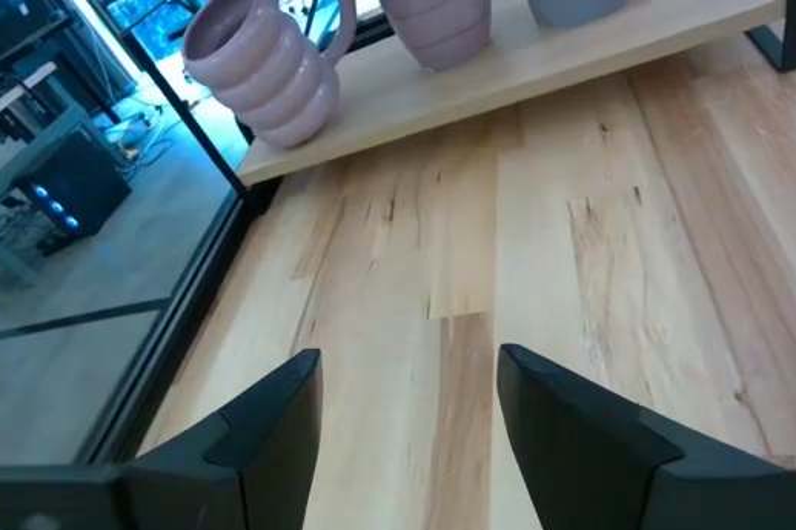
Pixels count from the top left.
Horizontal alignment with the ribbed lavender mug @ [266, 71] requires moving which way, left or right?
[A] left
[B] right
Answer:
A
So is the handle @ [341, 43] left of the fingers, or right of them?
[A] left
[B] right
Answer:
A
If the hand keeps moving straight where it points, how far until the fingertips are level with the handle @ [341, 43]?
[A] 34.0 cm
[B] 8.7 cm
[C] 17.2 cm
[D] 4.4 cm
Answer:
A
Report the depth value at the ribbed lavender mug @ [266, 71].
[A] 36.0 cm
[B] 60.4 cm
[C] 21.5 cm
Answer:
A
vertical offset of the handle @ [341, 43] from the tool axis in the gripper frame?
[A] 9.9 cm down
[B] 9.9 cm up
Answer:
B
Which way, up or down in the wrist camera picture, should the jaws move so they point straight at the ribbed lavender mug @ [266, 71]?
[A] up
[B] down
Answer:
A
